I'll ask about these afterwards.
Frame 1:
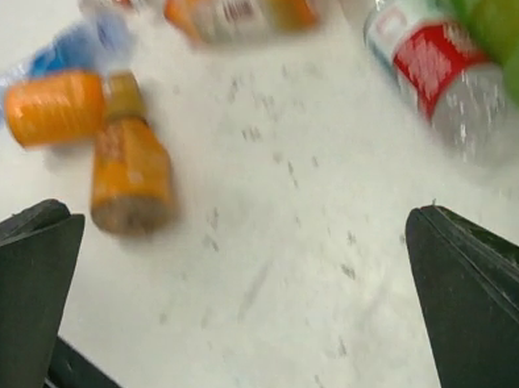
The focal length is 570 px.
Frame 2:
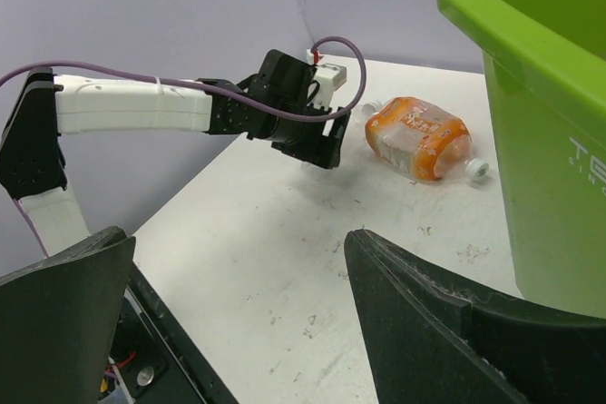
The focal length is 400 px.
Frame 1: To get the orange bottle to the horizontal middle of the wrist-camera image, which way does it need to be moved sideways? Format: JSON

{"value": "right"}

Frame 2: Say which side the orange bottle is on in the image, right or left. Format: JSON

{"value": "right"}

